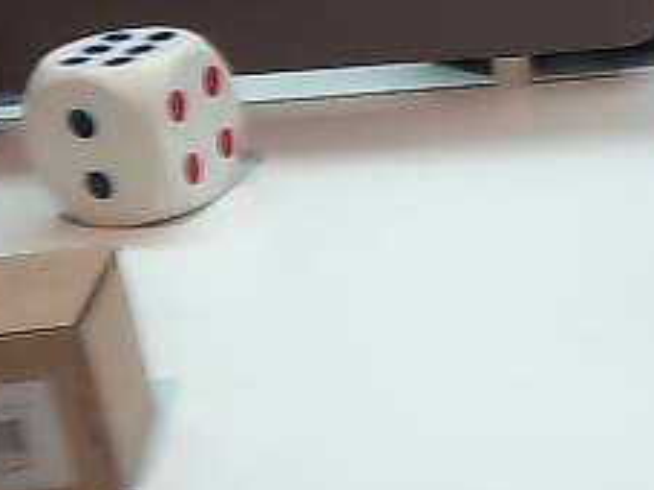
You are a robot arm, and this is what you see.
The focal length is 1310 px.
What's the grasp width for the large die (cm)?
About 10.6 centimeters.
